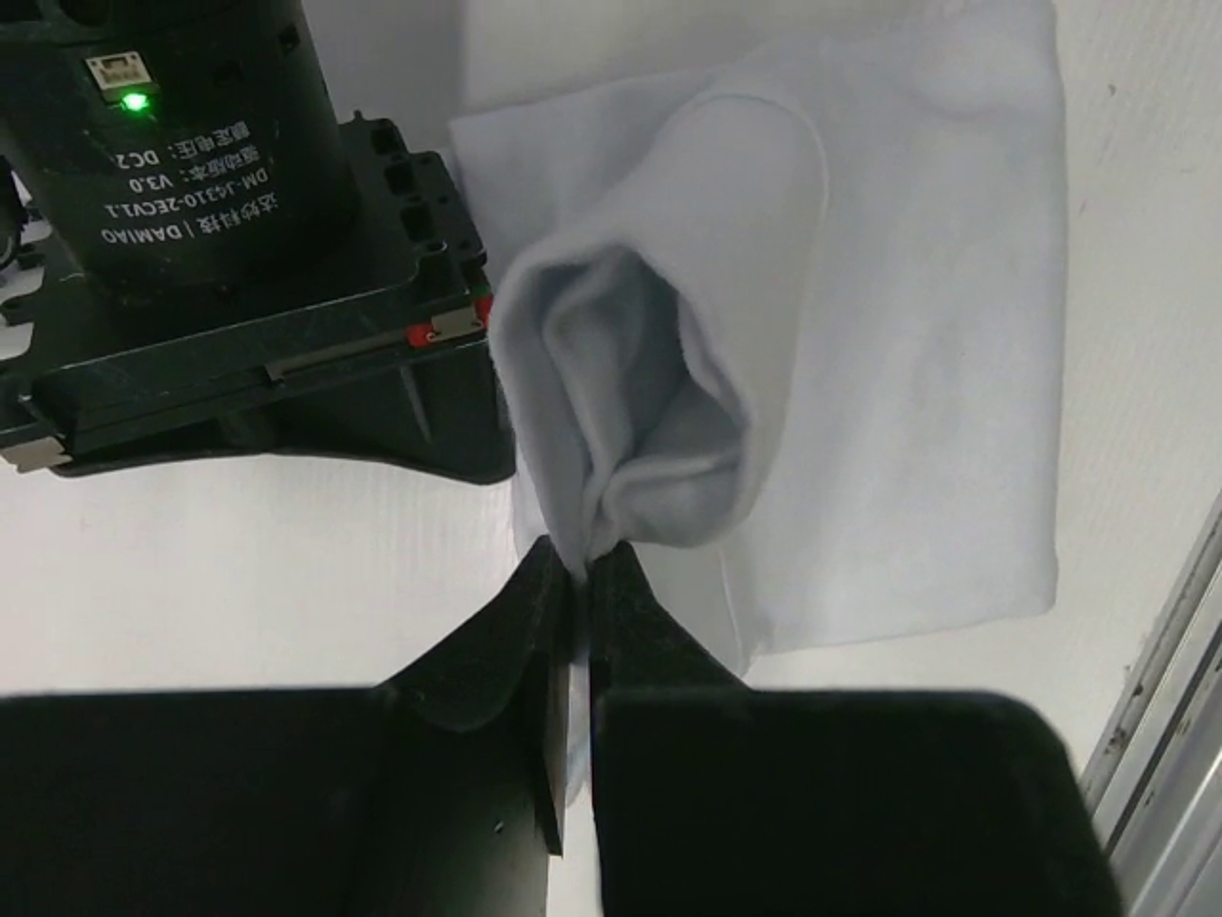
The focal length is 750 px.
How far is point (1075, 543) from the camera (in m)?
0.246
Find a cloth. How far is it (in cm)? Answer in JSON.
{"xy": [842, 186], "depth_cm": 20.7}
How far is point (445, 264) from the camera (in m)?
0.153
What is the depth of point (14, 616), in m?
0.273
